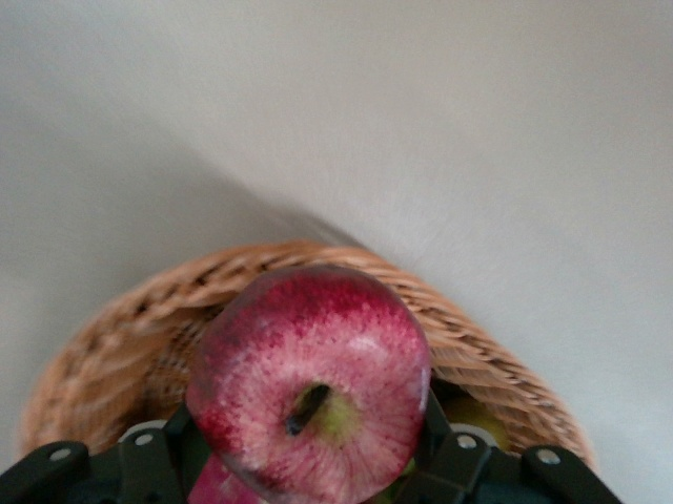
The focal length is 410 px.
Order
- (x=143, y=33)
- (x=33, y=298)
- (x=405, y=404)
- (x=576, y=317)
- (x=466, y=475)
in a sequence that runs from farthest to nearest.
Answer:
(x=576, y=317), (x=33, y=298), (x=143, y=33), (x=405, y=404), (x=466, y=475)

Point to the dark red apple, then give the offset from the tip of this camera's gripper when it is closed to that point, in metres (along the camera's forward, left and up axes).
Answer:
[314,393], offset (-0.053, -0.004, 0.025)

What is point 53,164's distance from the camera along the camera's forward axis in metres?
0.211

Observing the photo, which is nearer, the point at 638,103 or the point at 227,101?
the point at 227,101

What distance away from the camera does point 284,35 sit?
216mm

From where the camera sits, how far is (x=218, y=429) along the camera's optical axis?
10.9 centimetres

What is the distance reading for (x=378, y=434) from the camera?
11.4 cm

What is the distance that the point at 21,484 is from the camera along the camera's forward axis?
0.092m

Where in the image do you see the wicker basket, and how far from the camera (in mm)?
(100, 353), 171 mm

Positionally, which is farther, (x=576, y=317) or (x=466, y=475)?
(x=576, y=317)

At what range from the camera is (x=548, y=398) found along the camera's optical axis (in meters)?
0.244

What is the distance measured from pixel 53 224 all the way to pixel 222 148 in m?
0.099

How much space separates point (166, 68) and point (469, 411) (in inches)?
10.84

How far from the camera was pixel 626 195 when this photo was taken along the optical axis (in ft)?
0.923

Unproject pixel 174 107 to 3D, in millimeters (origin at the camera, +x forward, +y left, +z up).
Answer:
(215, 88, 79)

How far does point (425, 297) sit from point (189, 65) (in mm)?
172

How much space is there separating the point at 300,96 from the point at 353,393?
17.3 centimetres

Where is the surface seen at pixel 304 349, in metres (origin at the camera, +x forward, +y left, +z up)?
(0.106, 0.009, -0.024)

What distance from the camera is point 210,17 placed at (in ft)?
0.682
